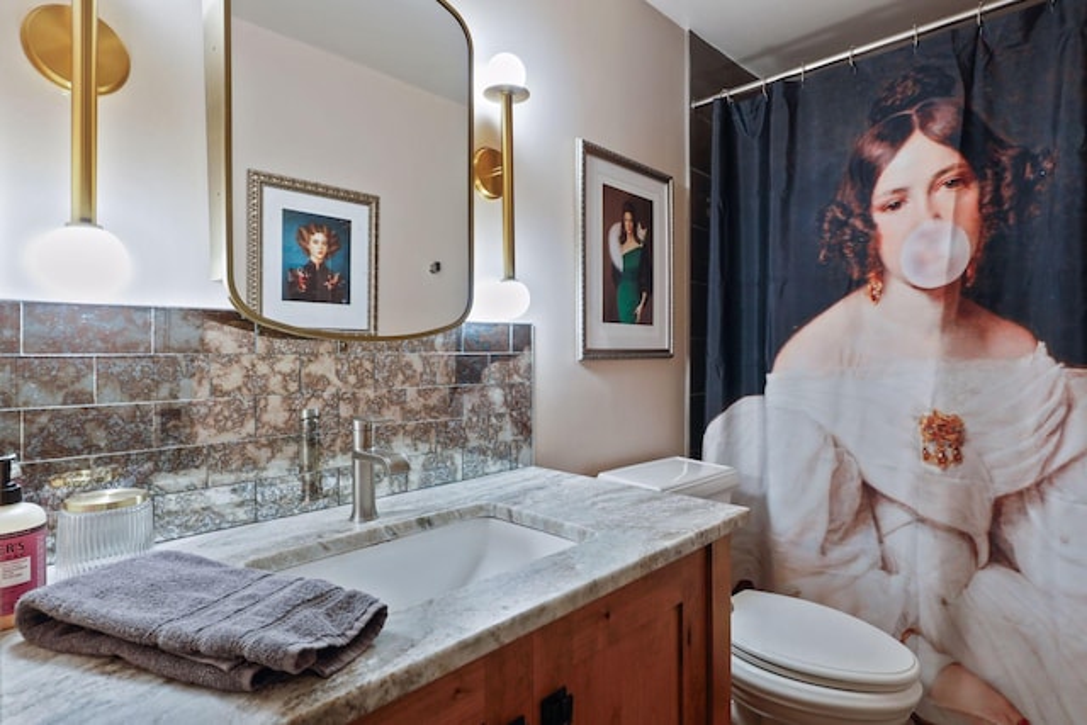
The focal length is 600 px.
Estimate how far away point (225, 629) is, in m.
0.597
